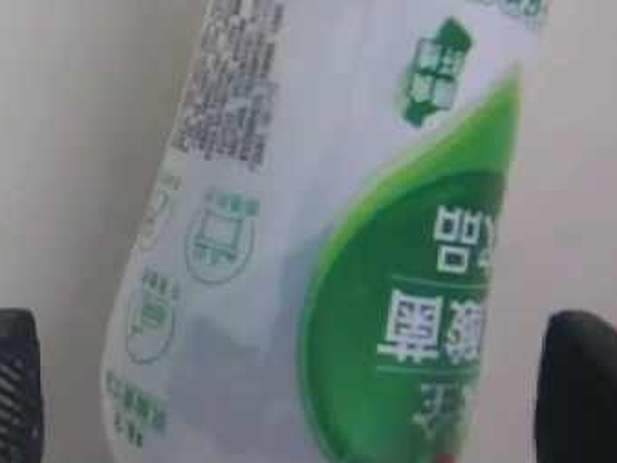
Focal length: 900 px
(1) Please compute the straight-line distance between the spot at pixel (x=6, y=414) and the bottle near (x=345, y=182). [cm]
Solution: 5.3 centimeters
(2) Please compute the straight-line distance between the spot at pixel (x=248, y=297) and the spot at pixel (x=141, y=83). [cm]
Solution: 8.0 centimeters
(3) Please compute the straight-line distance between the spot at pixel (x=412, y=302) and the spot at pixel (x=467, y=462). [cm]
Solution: 7.4 centimeters
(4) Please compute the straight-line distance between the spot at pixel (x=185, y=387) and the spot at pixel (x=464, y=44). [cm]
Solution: 6.4 centimeters
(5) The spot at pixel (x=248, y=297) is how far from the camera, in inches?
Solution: 5.2 inches
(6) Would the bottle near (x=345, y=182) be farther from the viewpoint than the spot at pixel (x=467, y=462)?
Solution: no
